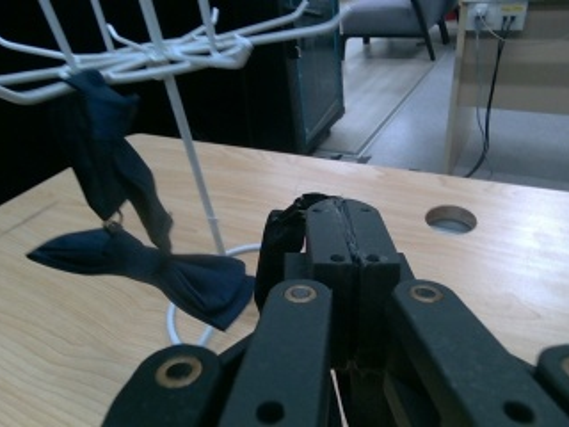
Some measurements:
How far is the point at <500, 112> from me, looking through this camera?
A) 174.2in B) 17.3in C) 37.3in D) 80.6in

D)

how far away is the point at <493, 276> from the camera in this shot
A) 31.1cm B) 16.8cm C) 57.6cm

A)

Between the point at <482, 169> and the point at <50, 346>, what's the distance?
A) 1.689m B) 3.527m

A)

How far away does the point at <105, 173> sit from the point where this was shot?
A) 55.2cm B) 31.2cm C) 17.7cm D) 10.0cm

C)

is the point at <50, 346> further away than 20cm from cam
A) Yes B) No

A)

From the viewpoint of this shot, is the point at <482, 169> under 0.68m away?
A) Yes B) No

B)

